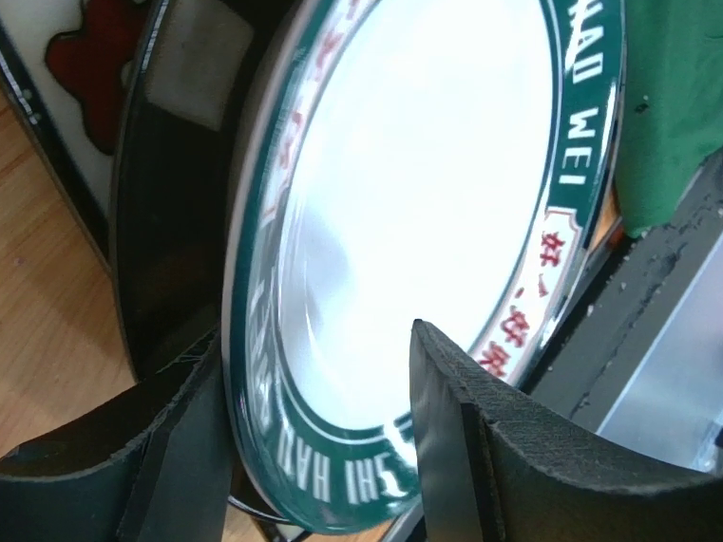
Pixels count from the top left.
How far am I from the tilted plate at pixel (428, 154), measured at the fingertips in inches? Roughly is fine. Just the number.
3
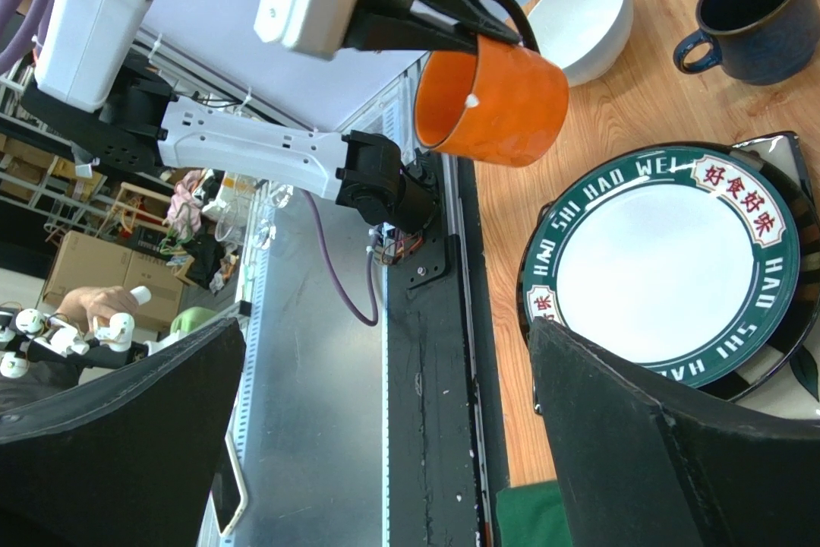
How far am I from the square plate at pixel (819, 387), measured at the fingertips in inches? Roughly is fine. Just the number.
12
